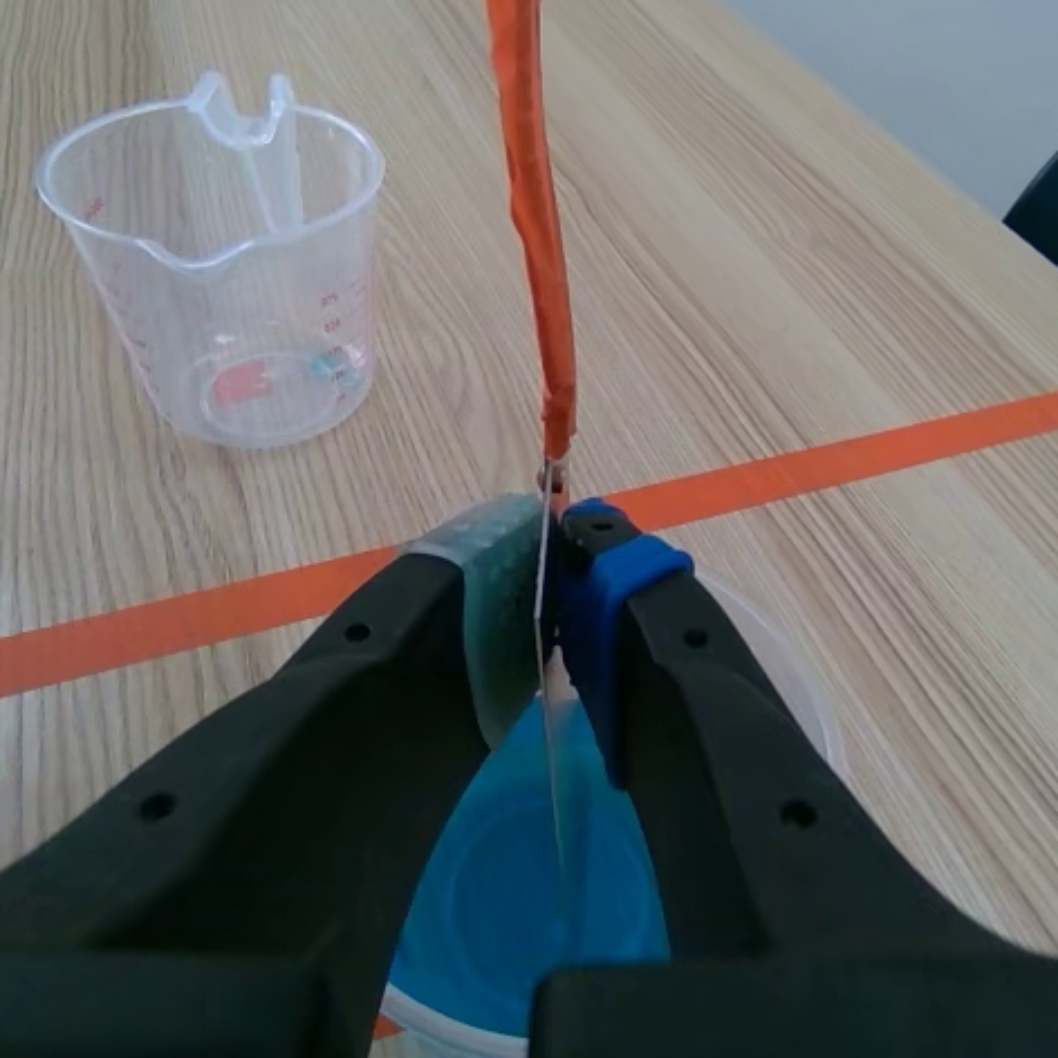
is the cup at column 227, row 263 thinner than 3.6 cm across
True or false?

false

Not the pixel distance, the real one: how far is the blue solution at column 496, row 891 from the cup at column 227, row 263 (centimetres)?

Best guess: 17.3 cm.

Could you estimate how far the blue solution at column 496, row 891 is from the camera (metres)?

Around 0.206 m.

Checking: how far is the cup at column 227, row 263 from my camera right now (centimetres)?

Roughly 22.8 cm from the viewpoint.

